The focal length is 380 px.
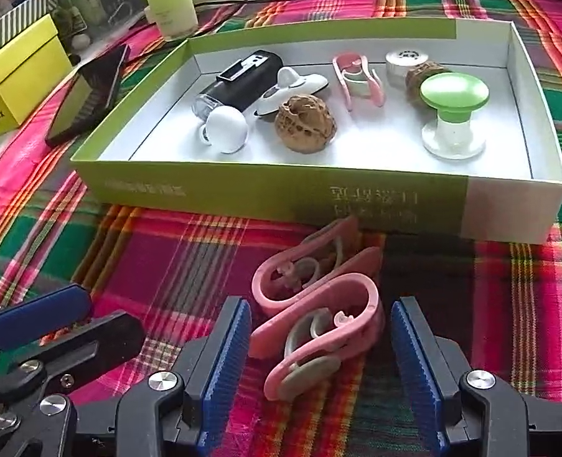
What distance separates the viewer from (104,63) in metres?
0.372

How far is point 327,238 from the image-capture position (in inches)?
5.54

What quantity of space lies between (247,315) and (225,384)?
1.16 inches

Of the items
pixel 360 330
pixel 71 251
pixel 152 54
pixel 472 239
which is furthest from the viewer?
pixel 152 54

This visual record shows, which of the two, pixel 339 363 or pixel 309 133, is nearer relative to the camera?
pixel 339 363

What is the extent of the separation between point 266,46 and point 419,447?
26.1 cm

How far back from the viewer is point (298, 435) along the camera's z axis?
113 mm

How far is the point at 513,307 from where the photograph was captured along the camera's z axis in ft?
0.388

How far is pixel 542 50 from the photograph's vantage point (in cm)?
21.4

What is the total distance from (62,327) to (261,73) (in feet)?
0.626

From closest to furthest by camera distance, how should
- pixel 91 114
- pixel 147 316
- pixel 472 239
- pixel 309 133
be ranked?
pixel 472 239 → pixel 147 316 → pixel 309 133 → pixel 91 114

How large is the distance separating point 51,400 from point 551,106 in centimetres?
26.1

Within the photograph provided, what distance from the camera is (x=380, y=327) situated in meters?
0.125

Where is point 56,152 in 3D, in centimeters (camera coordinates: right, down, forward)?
(-20.3, -6.5, 29.6)

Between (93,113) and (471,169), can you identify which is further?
(93,113)

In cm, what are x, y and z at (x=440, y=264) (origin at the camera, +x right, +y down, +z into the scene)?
(6.1, 1.4, 13.7)

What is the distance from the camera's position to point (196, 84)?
11.23 inches

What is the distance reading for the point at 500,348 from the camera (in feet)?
0.365

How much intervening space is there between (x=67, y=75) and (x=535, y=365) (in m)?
0.596

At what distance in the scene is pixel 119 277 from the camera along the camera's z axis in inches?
7.08

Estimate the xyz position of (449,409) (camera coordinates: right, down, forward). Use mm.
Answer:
(35, 39, 69)

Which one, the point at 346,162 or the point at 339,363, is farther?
the point at 346,162

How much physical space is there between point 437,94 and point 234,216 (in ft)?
0.362
